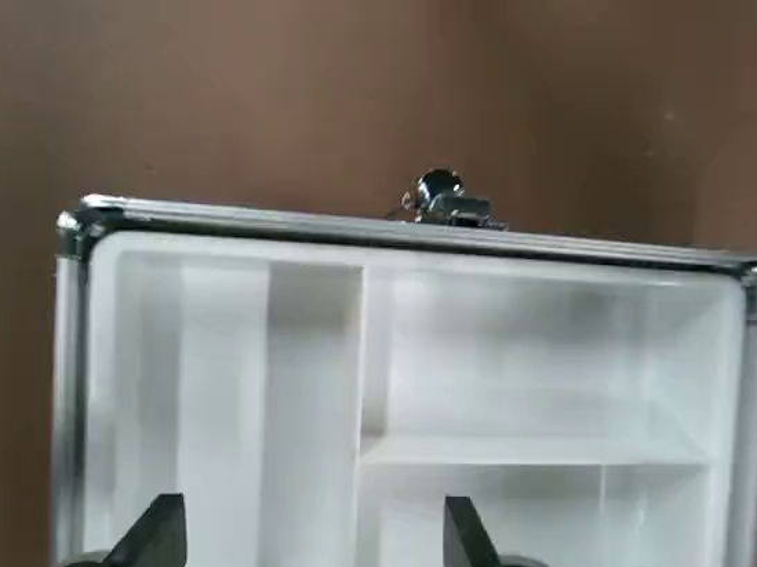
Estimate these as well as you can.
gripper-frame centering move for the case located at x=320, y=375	3 mm left, 29 mm up
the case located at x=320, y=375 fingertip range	65 mm
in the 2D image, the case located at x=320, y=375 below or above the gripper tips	above
